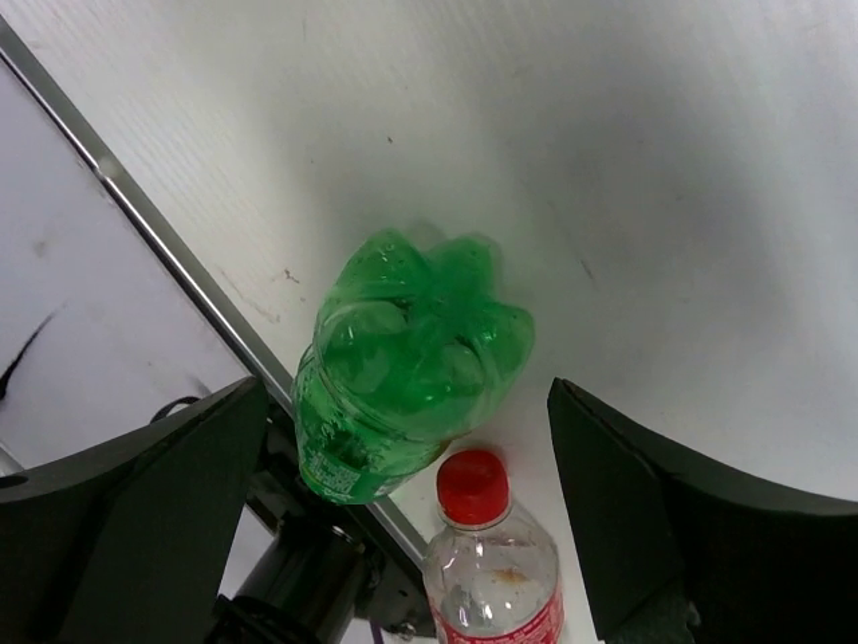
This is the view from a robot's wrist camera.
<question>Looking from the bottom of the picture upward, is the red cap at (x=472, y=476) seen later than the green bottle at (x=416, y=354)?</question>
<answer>No.</answer>
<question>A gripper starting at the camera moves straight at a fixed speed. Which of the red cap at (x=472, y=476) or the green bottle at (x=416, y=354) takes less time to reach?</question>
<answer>The green bottle.</answer>
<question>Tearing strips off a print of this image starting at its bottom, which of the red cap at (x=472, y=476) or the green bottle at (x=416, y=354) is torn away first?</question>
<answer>The red cap.</answer>
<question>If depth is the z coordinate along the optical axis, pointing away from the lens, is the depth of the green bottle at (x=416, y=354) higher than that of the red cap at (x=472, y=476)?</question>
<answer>No.</answer>
